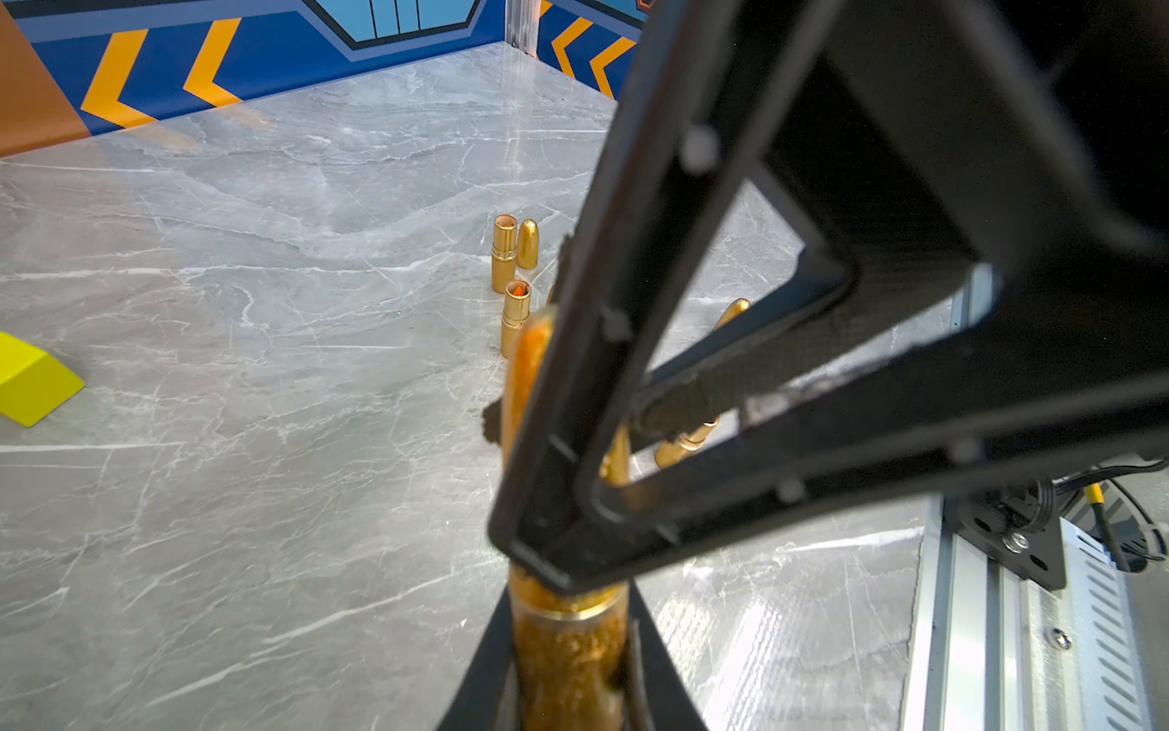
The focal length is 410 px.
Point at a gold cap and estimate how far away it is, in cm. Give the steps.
Pixel: (530, 232)
Edge pixels: (527, 268), (530, 219)
Span in pixels = √((530 − 527)² + (268 − 219)²) = 49 px
Real span ≈ 3.9 cm
Distance = focal length × real span ÷ span in pixels = 410 × 3.9 ÷ 49 = 32.6 cm
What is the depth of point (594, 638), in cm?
6.3
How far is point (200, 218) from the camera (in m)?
0.33
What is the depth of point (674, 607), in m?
0.22
